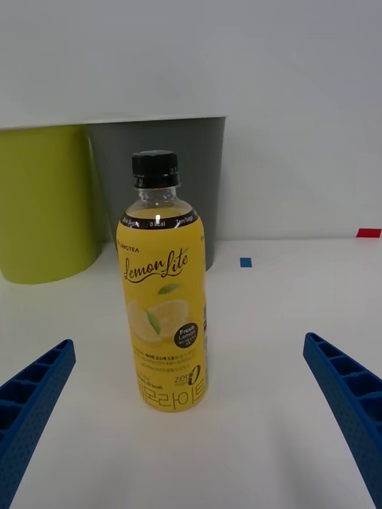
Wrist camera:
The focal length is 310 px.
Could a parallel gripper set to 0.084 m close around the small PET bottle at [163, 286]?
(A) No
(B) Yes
(B) Yes
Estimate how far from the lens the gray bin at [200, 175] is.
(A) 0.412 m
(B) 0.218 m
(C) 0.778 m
(A) 0.412 m
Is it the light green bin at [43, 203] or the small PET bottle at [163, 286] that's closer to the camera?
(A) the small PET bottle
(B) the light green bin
(A) the small PET bottle
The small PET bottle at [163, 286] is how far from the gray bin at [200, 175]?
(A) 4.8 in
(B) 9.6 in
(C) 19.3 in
(B) 9.6 in
